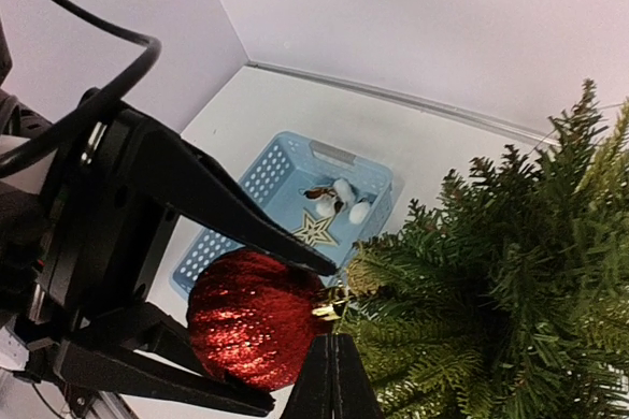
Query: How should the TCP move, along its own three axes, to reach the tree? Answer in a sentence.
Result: It's 86 mm to the right, 2 mm up and 17 mm forward.
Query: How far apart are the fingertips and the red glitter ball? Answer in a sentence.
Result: That's about 33 mm.
